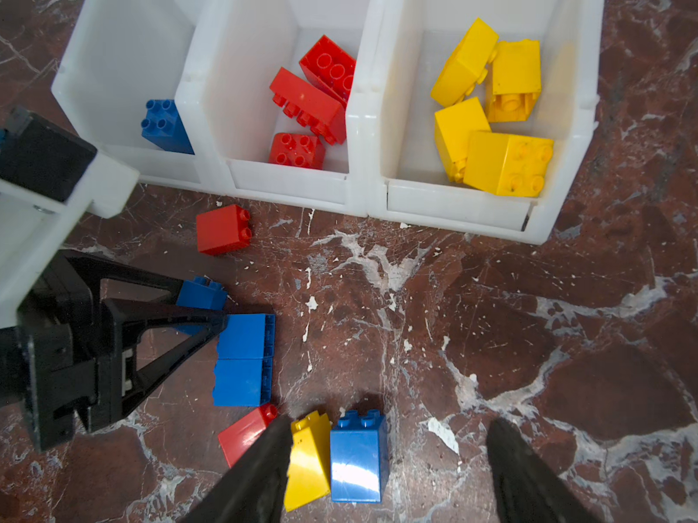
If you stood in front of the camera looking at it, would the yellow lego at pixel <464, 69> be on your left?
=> Yes
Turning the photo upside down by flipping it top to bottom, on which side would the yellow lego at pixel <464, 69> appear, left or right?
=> Right
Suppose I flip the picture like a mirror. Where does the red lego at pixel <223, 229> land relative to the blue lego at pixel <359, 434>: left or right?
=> Right
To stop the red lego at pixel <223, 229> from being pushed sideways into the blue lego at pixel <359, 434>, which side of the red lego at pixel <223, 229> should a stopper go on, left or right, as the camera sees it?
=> Right
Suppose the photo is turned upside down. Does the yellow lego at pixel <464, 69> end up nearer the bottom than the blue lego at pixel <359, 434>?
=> Yes
